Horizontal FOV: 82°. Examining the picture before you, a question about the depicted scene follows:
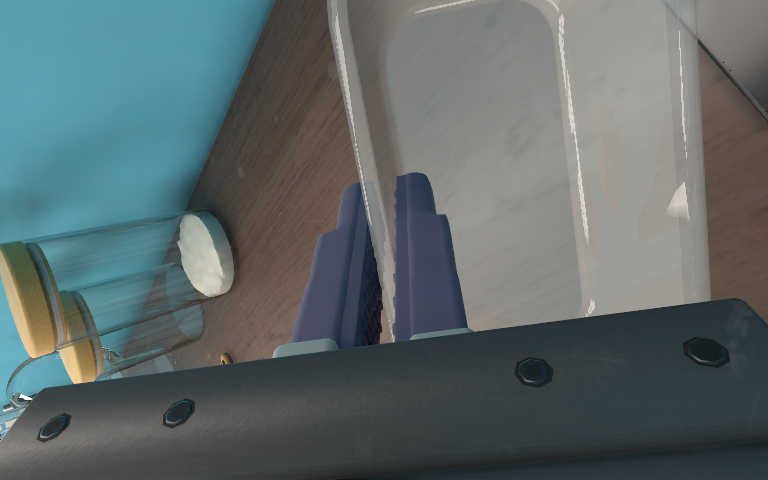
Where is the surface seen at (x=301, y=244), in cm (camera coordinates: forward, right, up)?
(38.1, -7.1, -0.4)

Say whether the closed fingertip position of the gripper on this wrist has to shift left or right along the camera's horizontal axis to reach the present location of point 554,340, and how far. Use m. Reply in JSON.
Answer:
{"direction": "right", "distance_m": 0.021}

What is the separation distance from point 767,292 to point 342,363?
187mm

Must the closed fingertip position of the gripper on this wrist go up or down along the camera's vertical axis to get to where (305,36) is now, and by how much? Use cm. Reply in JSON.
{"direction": "up", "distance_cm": 13.4}

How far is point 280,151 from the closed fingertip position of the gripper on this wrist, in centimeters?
24.5

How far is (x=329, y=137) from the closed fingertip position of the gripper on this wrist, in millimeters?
189

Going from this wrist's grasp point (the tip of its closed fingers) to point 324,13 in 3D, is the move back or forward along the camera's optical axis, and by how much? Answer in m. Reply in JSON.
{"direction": "forward", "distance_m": 0.150}

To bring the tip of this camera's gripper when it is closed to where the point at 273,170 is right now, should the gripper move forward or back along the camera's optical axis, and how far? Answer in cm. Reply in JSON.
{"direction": "forward", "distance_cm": 23.3}

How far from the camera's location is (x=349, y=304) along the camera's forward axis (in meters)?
0.10

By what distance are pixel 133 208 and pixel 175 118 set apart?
144 millimetres

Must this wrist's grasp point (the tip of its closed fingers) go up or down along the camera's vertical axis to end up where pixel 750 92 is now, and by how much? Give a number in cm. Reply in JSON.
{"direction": "up", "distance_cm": 3.7}

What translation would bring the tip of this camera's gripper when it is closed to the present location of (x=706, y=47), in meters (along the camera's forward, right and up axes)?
(0.002, 0.110, 0.054)

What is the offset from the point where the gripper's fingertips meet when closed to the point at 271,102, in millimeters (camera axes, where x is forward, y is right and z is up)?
(213, -95, 100)

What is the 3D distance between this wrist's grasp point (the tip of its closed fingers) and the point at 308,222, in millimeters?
224

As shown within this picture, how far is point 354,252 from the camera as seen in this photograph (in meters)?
0.11

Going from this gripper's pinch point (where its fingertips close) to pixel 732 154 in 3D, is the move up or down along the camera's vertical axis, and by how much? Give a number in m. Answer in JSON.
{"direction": "up", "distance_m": 0.020}

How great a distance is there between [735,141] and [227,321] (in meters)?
0.49

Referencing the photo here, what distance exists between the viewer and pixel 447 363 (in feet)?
0.20

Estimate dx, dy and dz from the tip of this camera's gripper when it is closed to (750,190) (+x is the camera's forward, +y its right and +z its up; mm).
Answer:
(16, 137, 6)

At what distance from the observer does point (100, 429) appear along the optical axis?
0.214 feet
